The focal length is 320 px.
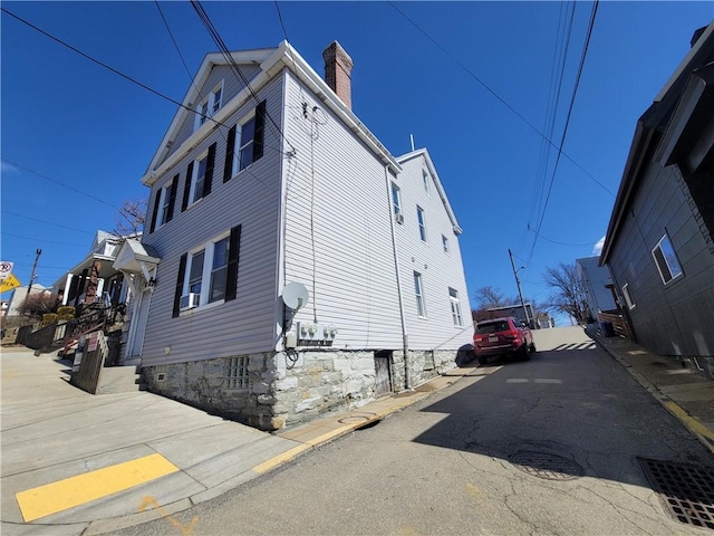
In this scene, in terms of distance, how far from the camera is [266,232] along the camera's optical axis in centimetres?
736

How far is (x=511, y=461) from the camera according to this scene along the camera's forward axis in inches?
158

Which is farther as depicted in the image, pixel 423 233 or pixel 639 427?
pixel 423 233

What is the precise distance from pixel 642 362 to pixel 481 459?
29.8 feet

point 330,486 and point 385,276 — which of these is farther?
point 385,276

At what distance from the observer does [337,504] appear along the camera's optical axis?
334 centimetres

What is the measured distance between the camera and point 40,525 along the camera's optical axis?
127 inches

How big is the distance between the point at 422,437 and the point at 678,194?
6.83 m

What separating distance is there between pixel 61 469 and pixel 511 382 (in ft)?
30.2

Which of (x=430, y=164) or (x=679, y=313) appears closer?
(x=679, y=313)

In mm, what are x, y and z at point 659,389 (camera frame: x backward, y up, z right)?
(-6508, -2458, 6151)

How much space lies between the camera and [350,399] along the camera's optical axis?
766cm

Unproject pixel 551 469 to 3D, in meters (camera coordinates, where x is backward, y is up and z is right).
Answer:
(-3.74, -2.35, 2.27)

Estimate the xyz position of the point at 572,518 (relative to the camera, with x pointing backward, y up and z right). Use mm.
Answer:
(-2791, -2181, 1880)

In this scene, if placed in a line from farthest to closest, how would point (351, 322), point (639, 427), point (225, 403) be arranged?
1. point (351, 322)
2. point (225, 403)
3. point (639, 427)

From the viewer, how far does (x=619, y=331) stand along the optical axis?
1834 centimetres

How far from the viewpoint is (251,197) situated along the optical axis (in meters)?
8.19

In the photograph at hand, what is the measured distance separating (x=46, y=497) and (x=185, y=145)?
425 inches

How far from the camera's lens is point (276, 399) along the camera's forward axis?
602cm

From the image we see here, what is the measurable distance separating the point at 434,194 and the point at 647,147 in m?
10.5

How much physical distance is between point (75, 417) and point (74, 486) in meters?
3.46

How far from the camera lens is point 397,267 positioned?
11.2 m

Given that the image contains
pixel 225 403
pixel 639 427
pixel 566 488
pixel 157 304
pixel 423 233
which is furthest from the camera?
pixel 423 233
